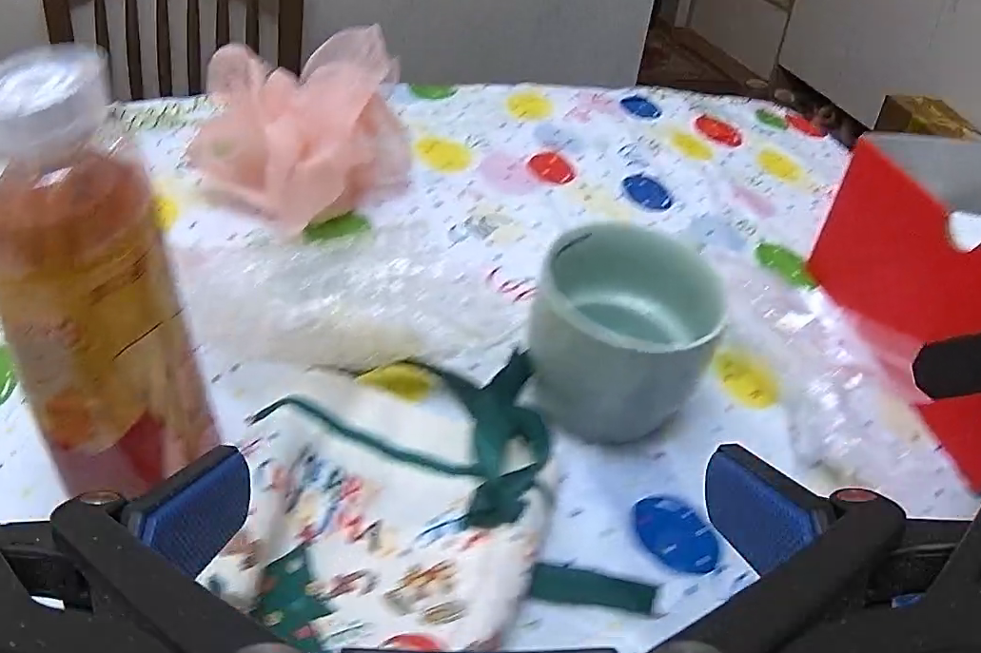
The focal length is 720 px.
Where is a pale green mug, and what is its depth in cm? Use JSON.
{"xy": [619, 388], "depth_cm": 28.7}
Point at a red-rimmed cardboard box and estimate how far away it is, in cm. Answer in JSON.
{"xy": [890, 259], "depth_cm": 37.7}
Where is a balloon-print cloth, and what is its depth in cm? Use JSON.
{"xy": [514, 156], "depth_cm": 52.2}
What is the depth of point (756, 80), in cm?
263.2
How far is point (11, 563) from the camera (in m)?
0.078
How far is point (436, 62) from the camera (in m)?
1.290
